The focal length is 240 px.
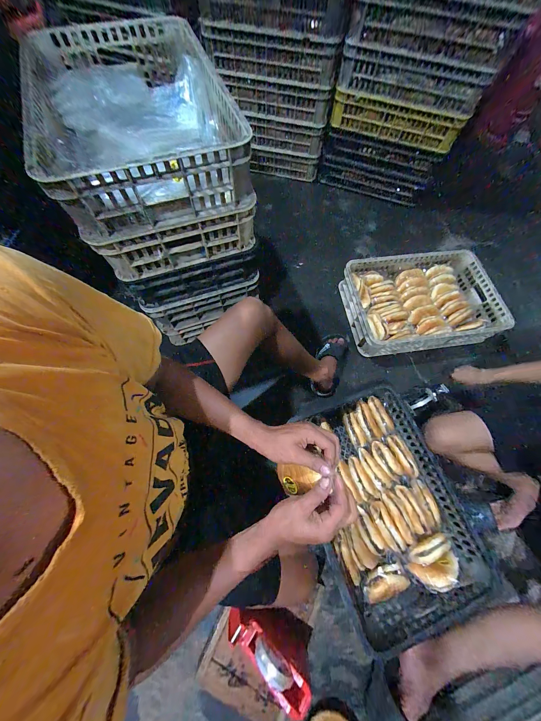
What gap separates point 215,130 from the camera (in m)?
0.616

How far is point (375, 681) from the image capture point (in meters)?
0.630

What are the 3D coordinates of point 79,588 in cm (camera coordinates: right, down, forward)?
(-14.8, 17.6, 18.2)

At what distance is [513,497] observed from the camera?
0.788 m

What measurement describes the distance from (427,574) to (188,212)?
1180 mm

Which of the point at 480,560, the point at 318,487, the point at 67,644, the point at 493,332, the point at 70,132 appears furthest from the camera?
the point at 493,332

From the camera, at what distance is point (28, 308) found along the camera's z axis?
0.179 meters

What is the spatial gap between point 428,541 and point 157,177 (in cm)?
119.3

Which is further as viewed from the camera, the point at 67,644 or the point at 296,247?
the point at 296,247

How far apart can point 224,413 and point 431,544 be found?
2.613ft

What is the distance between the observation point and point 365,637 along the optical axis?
2.222 ft

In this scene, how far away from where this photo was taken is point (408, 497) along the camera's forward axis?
777 mm

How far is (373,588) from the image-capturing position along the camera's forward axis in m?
0.688

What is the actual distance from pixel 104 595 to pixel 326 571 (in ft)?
2.634

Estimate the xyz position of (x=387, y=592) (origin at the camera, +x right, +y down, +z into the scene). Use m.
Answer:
(0.336, 0.669, 0.678)

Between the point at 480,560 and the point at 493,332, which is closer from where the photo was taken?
the point at 480,560

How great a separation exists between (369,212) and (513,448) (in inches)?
36.15

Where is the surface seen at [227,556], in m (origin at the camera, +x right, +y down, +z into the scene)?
(-0.062, 0.285, 0.343)

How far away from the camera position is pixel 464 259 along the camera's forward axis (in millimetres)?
1107

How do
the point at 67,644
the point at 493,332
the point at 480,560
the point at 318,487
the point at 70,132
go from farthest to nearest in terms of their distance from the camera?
the point at 493,332 > the point at 480,560 > the point at 70,132 > the point at 318,487 > the point at 67,644

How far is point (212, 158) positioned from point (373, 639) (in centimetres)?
127.3

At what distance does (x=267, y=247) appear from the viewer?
2.412 feet

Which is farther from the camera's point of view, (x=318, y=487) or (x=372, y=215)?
(x=372, y=215)
